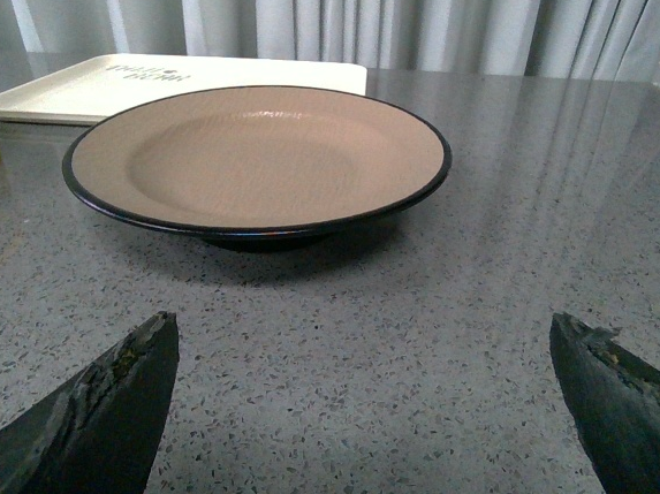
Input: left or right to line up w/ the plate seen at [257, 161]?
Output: left
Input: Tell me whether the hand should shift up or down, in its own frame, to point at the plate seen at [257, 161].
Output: down
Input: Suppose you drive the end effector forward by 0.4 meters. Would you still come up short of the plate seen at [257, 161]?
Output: no
